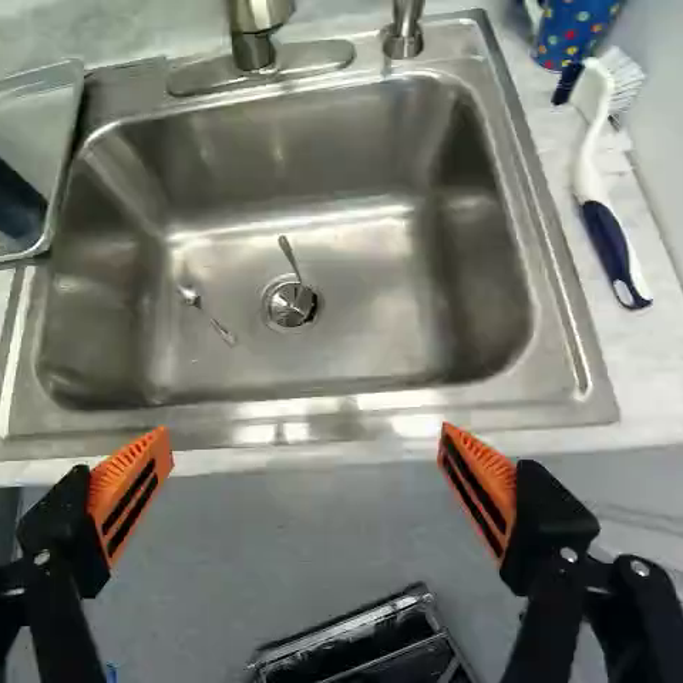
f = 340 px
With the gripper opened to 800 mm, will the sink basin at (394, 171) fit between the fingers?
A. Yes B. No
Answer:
A. Yes
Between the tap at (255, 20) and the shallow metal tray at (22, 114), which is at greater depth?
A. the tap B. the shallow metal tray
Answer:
B. the shallow metal tray
